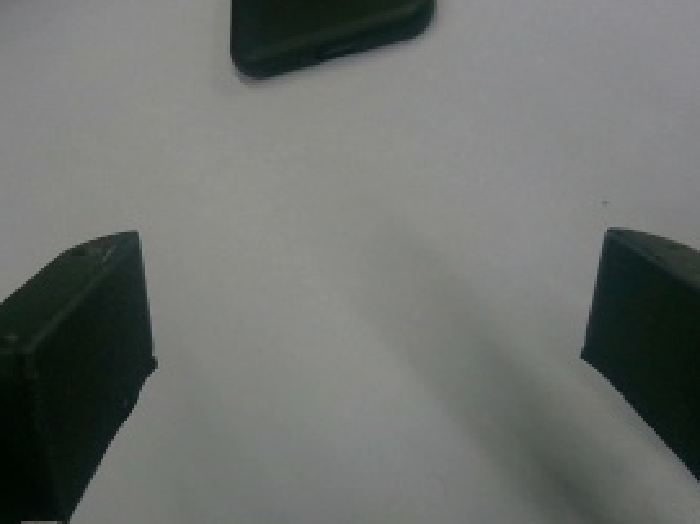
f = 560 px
Input: Which one's further back, the point at [427, 424] or the point at [145, 256]?
Output: point at [145, 256]
Input: Distance, the point at [370, 372] to the point at [696, 274] (centimetres)?
Output: 8.9
Input: how much deeper in the frame is the point at [370, 372] than the point at [65, 468]
Use centimetres.
Output: 8.6
Input: Please tell me whether the point at [517, 321] or the point at [696, 274] is farther from the camera.
Output: point at [517, 321]
